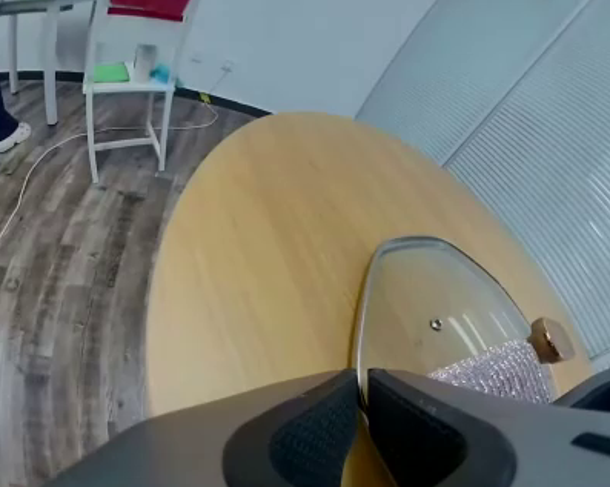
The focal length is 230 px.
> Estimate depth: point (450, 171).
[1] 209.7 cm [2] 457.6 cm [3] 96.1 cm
[3] 96.1 cm
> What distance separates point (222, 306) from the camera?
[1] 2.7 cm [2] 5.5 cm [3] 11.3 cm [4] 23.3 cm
[3] 11.3 cm
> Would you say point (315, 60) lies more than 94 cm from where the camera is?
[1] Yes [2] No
[1] Yes
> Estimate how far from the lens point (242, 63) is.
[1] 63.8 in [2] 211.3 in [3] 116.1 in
[1] 63.8 in
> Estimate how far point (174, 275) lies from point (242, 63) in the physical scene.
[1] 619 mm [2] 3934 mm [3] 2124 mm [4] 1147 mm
[3] 2124 mm
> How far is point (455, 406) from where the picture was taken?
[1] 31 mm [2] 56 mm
[2] 56 mm
